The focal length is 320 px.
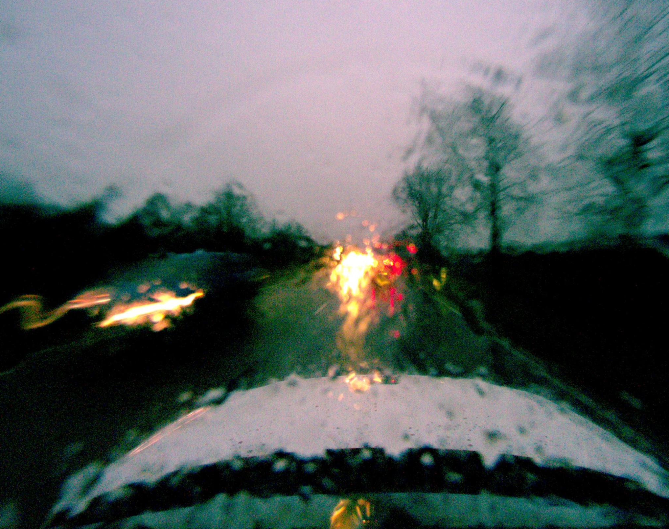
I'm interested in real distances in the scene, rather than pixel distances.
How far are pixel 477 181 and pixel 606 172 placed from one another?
534 cm

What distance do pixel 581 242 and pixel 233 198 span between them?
26.5m

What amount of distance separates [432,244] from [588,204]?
67.9 feet

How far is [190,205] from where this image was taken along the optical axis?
21.6 meters

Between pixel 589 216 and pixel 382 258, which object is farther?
pixel 382 258

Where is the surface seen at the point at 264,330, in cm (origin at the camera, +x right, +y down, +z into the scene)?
(-141, 135, 693)

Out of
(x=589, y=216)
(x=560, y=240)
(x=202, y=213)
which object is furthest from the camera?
(x=202, y=213)

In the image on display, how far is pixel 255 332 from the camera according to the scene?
676cm

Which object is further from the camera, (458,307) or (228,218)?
(228,218)

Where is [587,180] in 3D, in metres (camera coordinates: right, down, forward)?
(8.41, -2.76, 9.59)

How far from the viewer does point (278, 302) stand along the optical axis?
1018 centimetres

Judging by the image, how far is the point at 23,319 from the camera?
28.9 feet

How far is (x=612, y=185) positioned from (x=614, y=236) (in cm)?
144

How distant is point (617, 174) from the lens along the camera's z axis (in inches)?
323

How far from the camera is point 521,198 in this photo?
1189cm

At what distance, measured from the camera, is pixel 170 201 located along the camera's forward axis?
21.1 metres

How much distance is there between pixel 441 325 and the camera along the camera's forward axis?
1320 cm

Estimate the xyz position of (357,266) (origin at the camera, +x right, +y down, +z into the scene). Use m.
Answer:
(3.35, 0.29, 44.59)

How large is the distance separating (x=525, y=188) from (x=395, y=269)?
821 centimetres

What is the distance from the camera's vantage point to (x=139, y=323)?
5773mm

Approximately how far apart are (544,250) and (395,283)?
8.40 metres

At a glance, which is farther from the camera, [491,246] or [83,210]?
[83,210]

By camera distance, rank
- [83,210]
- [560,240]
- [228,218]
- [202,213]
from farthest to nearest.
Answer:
[228,218]
[202,213]
[83,210]
[560,240]
